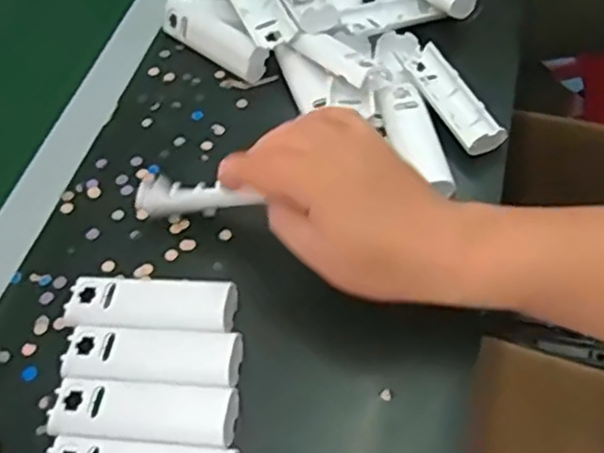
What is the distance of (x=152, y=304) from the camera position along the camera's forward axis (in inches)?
17.03

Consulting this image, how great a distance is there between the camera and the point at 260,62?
0.553 m

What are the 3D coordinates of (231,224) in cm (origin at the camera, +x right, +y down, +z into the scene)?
(-4.8, -0.2, 48.4)

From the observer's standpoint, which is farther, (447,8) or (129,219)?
(447,8)

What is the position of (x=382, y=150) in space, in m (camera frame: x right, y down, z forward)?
(0.046, -0.044, 0.409)

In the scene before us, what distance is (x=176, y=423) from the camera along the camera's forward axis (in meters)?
0.387

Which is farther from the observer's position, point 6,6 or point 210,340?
point 6,6

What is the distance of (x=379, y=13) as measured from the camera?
57.1 cm

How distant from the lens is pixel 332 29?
0.550 m

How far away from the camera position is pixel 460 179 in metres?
0.500

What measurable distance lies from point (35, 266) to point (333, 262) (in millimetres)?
215

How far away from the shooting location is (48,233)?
491 mm

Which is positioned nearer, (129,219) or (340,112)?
(340,112)

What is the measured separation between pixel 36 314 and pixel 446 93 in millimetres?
322

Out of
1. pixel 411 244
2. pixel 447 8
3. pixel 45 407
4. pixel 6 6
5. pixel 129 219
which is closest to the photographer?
pixel 411 244

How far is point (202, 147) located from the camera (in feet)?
1.726

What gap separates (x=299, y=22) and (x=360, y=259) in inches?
9.49

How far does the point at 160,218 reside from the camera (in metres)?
0.488

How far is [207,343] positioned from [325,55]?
0.239 metres

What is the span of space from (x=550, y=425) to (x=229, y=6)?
0.515 metres

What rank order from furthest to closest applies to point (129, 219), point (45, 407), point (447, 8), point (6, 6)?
point (6, 6) > point (447, 8) > point (129, 219) > point (45, 407)

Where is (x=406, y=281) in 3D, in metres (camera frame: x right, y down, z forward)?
(0.055, 0.029, 0.375)

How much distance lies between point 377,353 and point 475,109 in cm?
19.5
